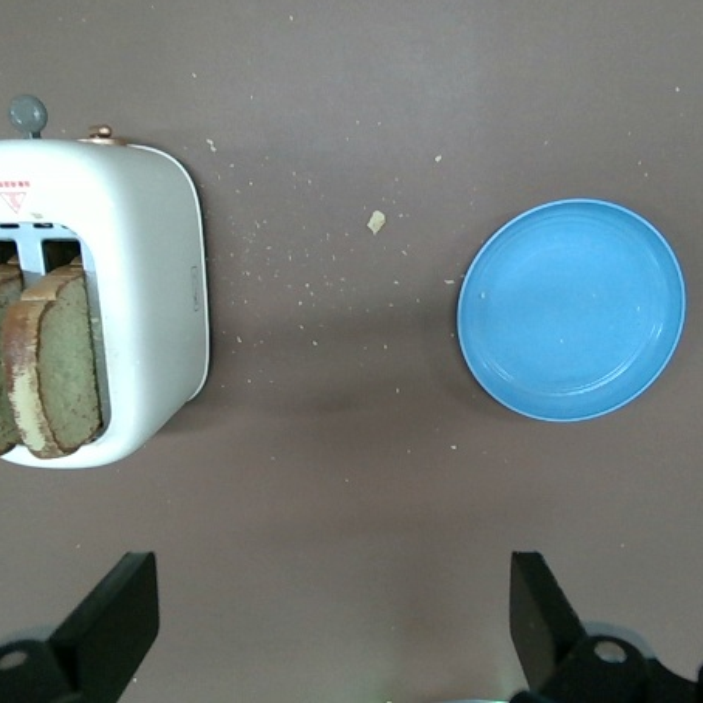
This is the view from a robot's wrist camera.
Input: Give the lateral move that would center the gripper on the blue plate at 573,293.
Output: Maybe 18.9 cm right.
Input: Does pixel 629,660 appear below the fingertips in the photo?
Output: Yes.
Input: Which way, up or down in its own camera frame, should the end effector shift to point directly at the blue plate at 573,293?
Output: That's a move up.
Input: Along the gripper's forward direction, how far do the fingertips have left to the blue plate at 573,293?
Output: About 38.0 cm.
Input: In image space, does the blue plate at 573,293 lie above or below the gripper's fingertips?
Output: The blue plate at 573,293 appears above the gripper's fingertips in the photo.
